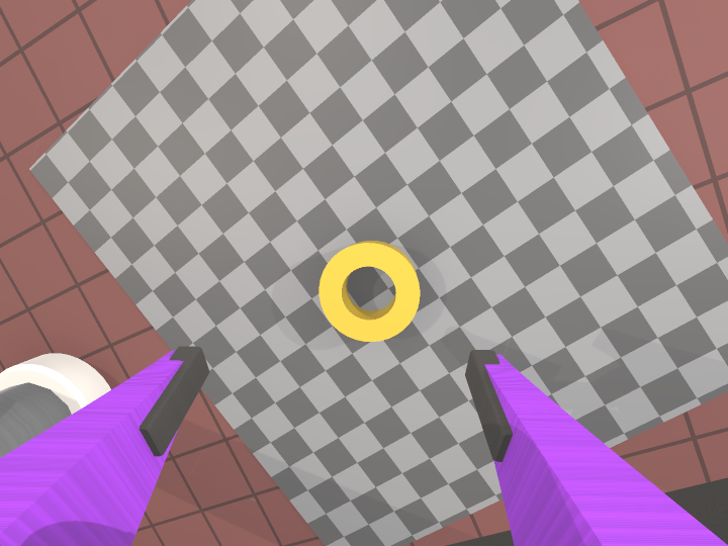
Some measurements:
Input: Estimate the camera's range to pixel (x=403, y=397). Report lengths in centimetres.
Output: 21.6 centimetres
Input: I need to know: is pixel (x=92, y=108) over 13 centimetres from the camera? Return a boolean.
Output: true
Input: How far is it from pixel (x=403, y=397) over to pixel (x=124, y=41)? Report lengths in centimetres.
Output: 28.8 centimetres
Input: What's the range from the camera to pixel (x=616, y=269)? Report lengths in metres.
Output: 0.186 metres
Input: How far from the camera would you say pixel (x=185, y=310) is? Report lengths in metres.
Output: 0.224 metres
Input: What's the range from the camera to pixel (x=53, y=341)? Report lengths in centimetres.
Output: 24.3 centimetres
